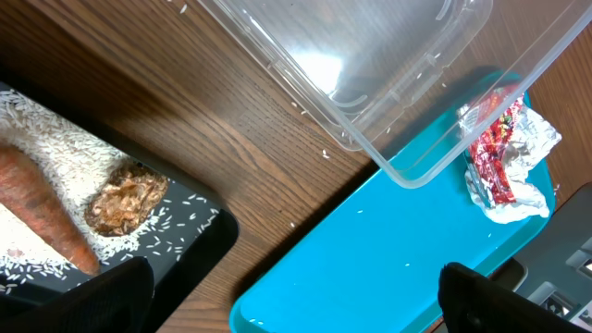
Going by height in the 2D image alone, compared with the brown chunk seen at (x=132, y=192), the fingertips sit lower.
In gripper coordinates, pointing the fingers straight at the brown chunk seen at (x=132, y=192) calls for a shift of 12 centimeters left and 4 centimeters down.
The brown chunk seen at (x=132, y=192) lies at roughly 22 centimeters from the camera.
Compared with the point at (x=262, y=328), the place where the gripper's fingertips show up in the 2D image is higher.
